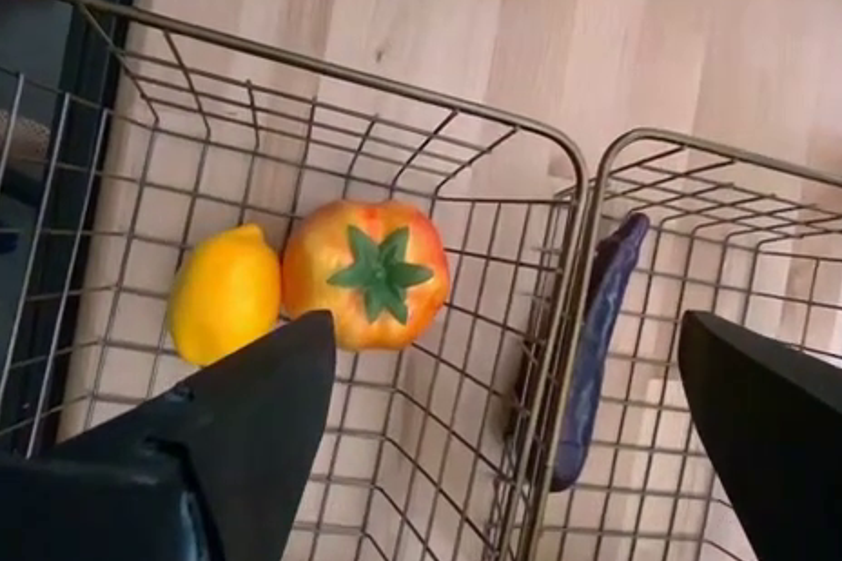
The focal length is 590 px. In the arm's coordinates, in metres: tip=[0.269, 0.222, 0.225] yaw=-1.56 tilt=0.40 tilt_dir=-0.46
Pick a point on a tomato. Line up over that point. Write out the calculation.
Tomato: at (367, 265)
Spot straight below the gripper: (412, 281)
Gap right in the picture ≈ -0.021 m
Gap up in the picture ≈ 0.007 m
Picture right, in the arm's axes = (cos(yaw), sin(yaw)) = (cos(-1.56), sin(-1.56)) = (0.011, -1.000)
Picture up, in the arm's axes = (-sin(yaw), cos(yaw)) = (1.000, 0.011)
Move = gap right · picture right + gap up · picture up = -0.021 · (0.011, -1.000) + 0.007 · (1.000, 0.011) = (0.007, 0.021) m
Goal = tip + move = (0.269, 0.222) + (0.007, 0.021) = (0.276, 0.243) m
Length of the move = √(0.007² + 0.021²) = 0.022 m
Already lined up (within 0.02 m)? 0.022 ≥ 0.02, so no
